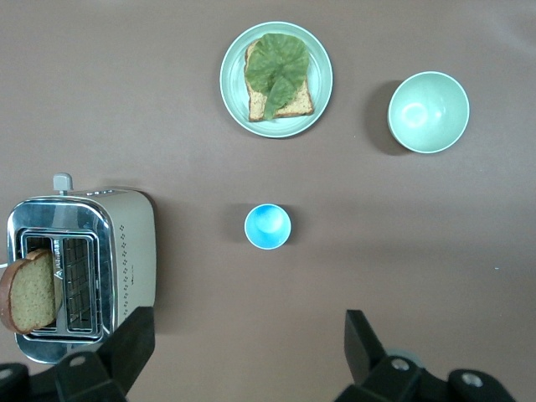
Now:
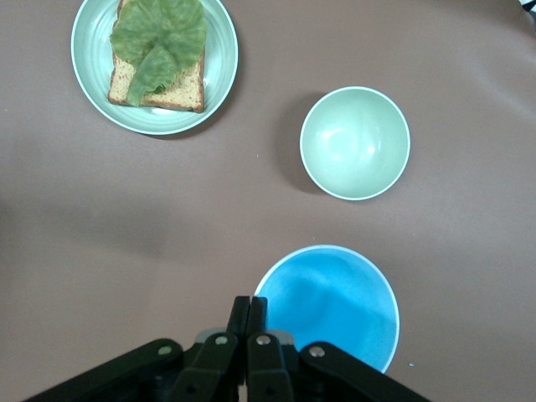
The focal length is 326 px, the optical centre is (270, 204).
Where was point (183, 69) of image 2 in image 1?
[297, 88]
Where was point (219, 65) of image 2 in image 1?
[317, 78]
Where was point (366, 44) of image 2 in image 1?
[419, 37]
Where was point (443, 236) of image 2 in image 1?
[505, 167]
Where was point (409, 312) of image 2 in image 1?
[488, 229]
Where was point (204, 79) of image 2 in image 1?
[310, 91]
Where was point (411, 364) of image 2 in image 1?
[496, 268]
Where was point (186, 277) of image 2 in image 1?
[319, 232]
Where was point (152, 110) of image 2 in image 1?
[276, 120]
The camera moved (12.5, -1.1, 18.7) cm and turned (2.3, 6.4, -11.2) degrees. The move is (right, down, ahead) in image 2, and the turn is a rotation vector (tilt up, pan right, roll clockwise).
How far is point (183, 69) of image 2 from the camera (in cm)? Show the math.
In image 1: (297, 88)
Lens distortion: small
With the camera's turn undone = (297, 88) rotated by (-2.3, -6.4, 11.2) degrees = (281, 107)
Parallax in x = 281 - 183 = 98 px
Pixels from centre = 281 - 270 = 11 px
Depth = (focal length * move right - pixels from centre * move ahead) / parallax = (326 * 12.5 - 11 * 18.7) / 98 = (4075 - 205.7) / 98 = 3869.3 / 98 = 39.5 cm
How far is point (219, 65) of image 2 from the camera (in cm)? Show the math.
In image 1: (317, 78)
Lens distortion: small
With the camera's turn undone = (317, 78) rotated by (-2.3, -6.4, 11.2) degrees = (302, 102)
Parallax in x = 302 - 219 = 83 px
Pixels from centre = 302 - 270 = 32 px
Depth = (focal length * move right - pixels from centre * move ahead) / parallax = (326 * 12.5 - 32 * 18.7) / 83 = (4075 - 598.4) / 83 = 3476.6 / 83 = 41.9 cm
